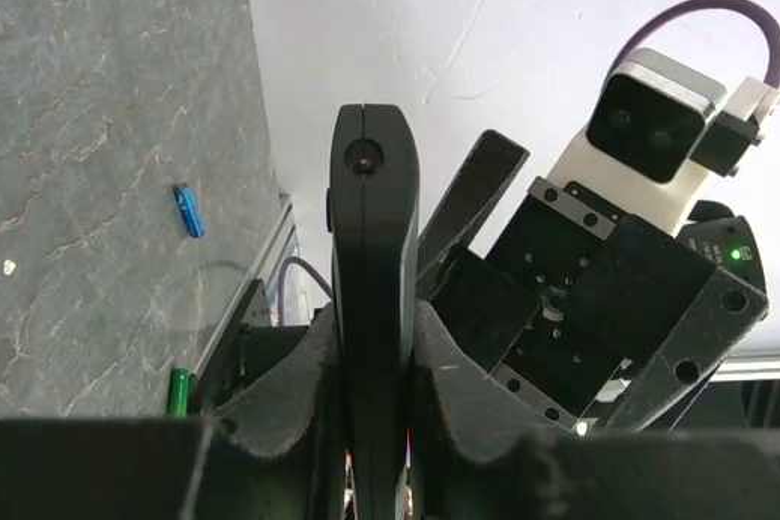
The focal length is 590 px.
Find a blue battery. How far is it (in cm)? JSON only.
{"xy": [184, 194], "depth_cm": 41.0}
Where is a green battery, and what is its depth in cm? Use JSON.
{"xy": [179, 386], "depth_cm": 38.3}
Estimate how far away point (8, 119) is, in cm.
24.3
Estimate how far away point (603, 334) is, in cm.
24.1
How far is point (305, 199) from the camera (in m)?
0.769
